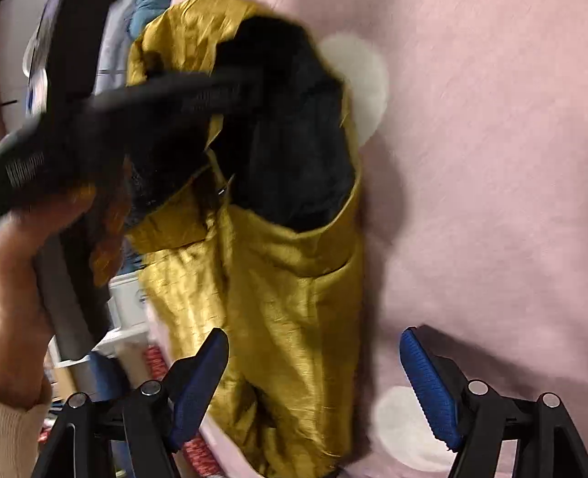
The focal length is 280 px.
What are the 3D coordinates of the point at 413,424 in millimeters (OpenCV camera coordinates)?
(72, 111, 132)

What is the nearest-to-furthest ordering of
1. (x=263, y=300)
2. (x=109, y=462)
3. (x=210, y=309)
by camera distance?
(x=109, y=462) < (x=263, y=300) < (x=210, y=309)

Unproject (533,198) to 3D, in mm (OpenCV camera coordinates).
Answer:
(89, -18, 76)

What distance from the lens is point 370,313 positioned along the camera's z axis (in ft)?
0.49

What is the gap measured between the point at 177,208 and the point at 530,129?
29.0 centimetres

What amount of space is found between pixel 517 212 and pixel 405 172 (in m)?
0.05

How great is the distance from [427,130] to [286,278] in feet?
0.33

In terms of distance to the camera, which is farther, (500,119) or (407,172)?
(407,172)

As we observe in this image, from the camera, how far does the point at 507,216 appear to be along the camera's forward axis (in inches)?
3.40

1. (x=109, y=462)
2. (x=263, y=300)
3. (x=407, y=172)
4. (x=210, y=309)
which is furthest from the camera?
(x=210, y=309)

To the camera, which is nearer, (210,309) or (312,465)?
(312,465)

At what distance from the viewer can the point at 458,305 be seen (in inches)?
4.25

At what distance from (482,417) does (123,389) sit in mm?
1164

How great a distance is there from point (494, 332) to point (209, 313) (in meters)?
0.25

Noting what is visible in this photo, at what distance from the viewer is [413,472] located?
0.434 ft

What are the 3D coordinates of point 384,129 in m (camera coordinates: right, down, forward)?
(0.043, -0.054, 0.125)

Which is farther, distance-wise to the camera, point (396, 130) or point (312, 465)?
point (312, 465)

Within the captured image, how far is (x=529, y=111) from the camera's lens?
0.07m

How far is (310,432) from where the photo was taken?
15.8 centimetres

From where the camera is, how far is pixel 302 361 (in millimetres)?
149

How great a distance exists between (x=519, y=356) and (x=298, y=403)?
13.5 cm

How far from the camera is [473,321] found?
0.10 m

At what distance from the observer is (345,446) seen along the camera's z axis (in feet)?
0.52
